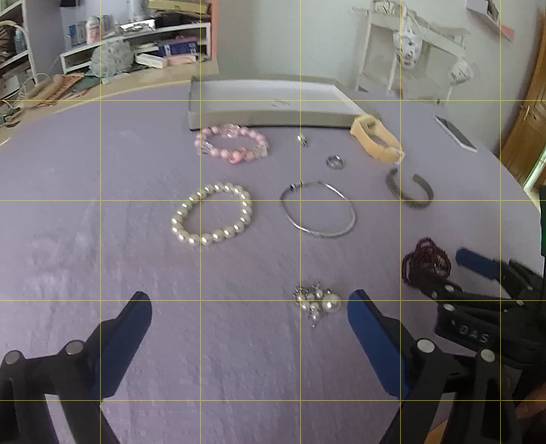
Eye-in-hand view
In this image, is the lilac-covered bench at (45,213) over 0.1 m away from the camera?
Yep.
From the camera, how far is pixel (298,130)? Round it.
About 0.34 m.
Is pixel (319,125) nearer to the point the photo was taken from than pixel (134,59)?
Yep.
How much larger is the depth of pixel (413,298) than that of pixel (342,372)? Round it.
About 0.04 m.
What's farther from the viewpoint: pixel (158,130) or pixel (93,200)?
Pixel (158,130).
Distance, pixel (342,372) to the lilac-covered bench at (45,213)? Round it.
About 0.31 m.
